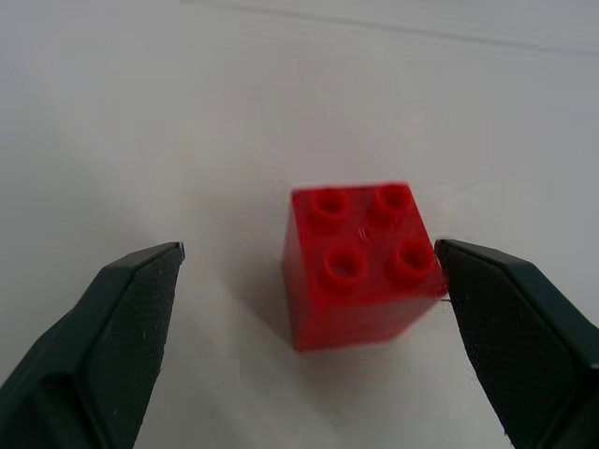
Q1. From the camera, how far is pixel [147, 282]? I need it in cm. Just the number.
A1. 7.7

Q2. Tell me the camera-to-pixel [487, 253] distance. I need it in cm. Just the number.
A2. 8.3

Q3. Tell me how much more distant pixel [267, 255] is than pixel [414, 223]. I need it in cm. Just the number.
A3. 2.9

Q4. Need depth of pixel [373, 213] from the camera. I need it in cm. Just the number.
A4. 9.4

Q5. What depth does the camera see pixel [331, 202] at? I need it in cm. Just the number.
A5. 9.5

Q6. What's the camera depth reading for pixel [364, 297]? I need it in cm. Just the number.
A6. 8.4

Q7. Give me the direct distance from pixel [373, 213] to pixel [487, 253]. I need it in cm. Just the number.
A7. 2.7

